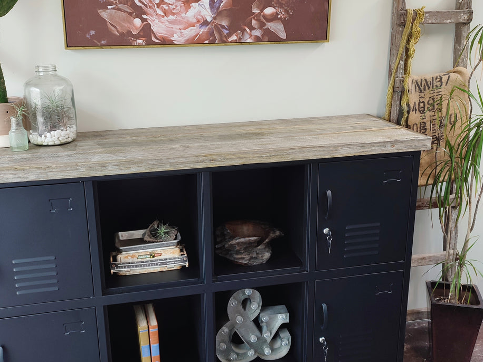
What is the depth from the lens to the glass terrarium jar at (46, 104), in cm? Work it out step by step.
Edges: (43, 65), (54, 145)
Actual size across the line of sight: about 28.8 cm
Size in pixels = sqrt((54 - 43)^2 + (145 - 65)^2) = 81 px
Focal length: about 510 px
Distance = focal length * actual size / size in pixels = 510 * 28.8 / 81 = 181.3 cm
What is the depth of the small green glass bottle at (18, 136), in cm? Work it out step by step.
Edges: (15, 116), (20, 151)
Actual size across the line of sight: about 11.7 cm
Size in pixels = sqrt((20 - 15)^2 + (151 - 116)^2) = 35 px
Distance = focal length * actual size / size in pixels = 510 * 11.7 / 35 = 170.5 cm
